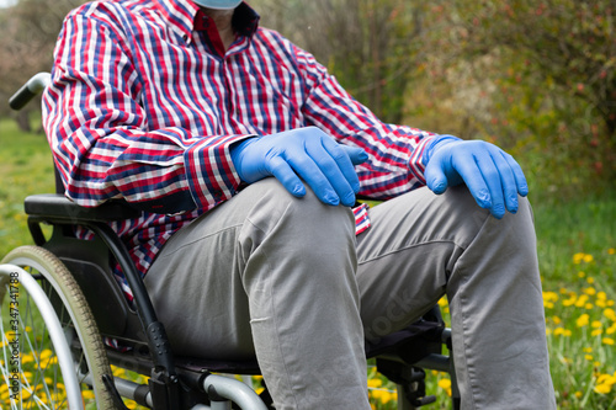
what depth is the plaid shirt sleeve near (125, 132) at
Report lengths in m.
approximately 1.606 m
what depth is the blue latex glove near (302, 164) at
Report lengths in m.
approximately 1.465 m
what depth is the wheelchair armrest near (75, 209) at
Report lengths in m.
approximately 1.639 m
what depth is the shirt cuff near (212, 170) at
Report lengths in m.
approximately 1.529 m
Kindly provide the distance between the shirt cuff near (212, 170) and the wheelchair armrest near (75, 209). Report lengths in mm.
approximately 255 mm
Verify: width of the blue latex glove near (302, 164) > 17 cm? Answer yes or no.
no
